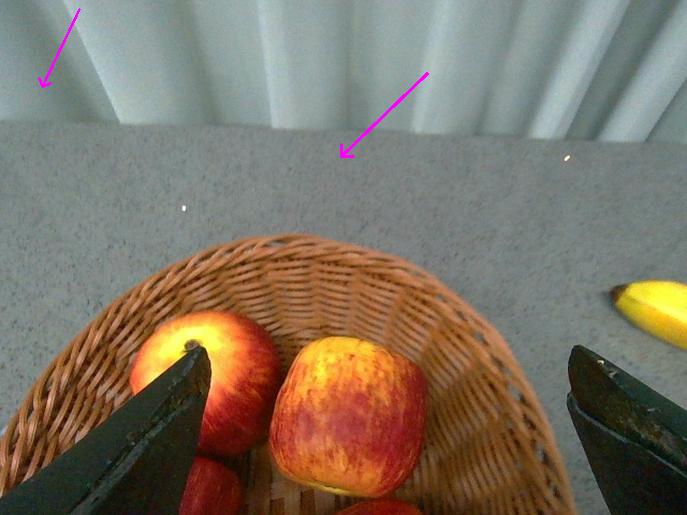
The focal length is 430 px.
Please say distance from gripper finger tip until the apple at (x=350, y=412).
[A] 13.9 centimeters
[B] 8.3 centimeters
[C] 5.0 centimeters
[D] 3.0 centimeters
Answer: [B] 8.3 centimeters
